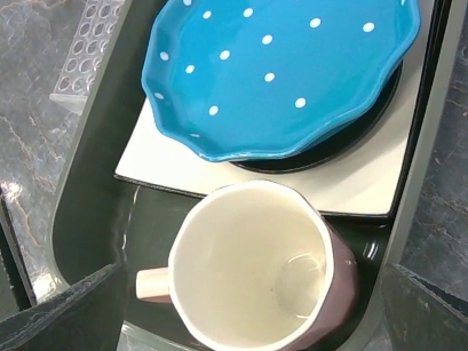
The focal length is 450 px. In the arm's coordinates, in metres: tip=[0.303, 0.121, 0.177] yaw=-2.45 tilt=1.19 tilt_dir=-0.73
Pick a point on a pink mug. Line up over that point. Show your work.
Pink mug: pixel (259, 279)
Where the gripper would land: (344, 316)
Error right in the picture ≈ -0.048 m
Error up in the picture ≈ 0.023 m
Picture right, in the arm's axes = (cos(yaw), sin(yaw)) = (cos(-2.45), sin(-2.45)) = (-0.770, -0.638)
Picture up, in the arm's axes = (-sin(yaw), cos(yaw)) = (0.638, -0.770)
Move = error right × picture right + error up × picture up = -0.048 × (-0.770, -0.638) + 0.023 × (0.638, -0.770) = (0.052, 0.013) m
New position = tip + move = (0.303, 0.121) + (0.052, 0.013) = (0.355, 0.134) m
Distance to move = √(0.052² + 0.013²) = 0.054 m
Lined up before moving (within 0.02 m)? 0.054 ≥ 0.02, so no
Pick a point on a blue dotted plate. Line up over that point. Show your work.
Blue dotted plate: pixel (279, 39)
Where the gripper would land: (344, 316)
Error right in the picture ≈ -0.023 m
Error up in the picture ≈ 0.183 m
Picture right, in the arm's axes = (cos(yaw), sin(yaw)) = (cos(-2.45), sin(-2.45)) = (-0.770, -0.638)
Picture up, in the arm's axes = (-sin(yaw), cos(yaw)) = (0.638, -0.770)
Move = error right × picture right + error up × picture up = -0.023 × (-0.770, -0.638) + 0.183 × (0.638, -0.770) = (0.134, -0.126) m
New position = tip + move = (0.303, 0.121) + (0.134, -0.126) = (0.437, -0.005) m
Distance to move = √(0.134² + (-0.126)²) = 0.184 m
Lined up before moving (within 0.02 m)? 0.184 ≥ 0.02, so no
